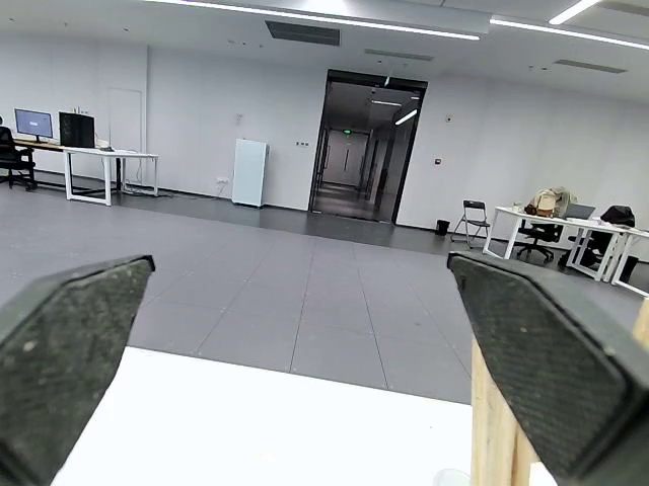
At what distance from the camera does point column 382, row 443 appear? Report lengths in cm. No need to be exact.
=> Roughly 35 centimetres
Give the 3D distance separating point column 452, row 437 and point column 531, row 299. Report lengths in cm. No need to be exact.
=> Roughly 40 centimetres
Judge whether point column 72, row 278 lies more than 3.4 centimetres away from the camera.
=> Yes
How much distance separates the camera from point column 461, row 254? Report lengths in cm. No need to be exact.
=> Roughly 9 centimetres
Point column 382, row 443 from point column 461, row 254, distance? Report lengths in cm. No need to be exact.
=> Roughly 34 centimetres
